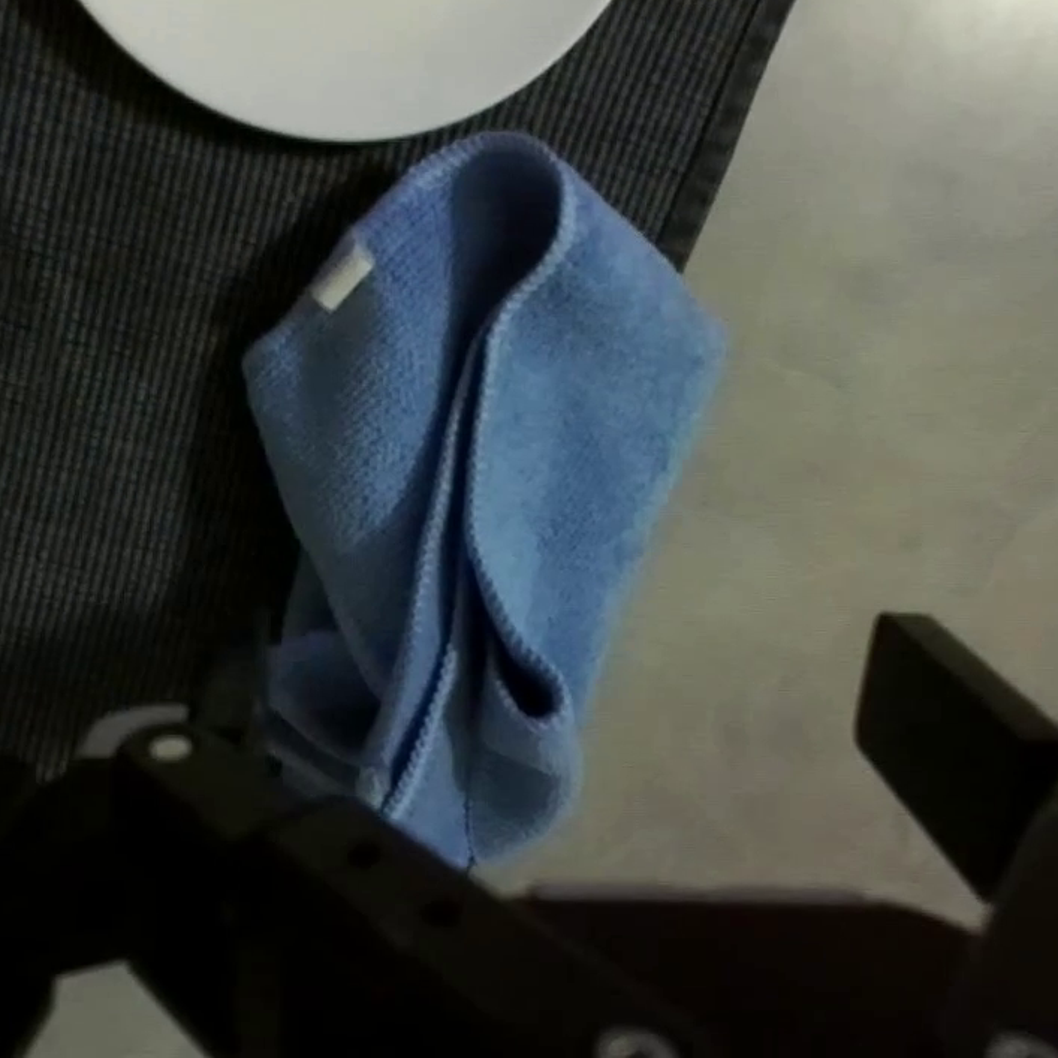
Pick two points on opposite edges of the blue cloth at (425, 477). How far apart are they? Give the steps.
True span ~ 9.5 cm
Opposite edges: (257, 420), (641, 551)
Span in pixels = sqrt((641 - 257)**2 + (551 - 420)**2) = 406 px
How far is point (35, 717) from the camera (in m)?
0.28
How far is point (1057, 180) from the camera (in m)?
0.28
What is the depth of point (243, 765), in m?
0.11
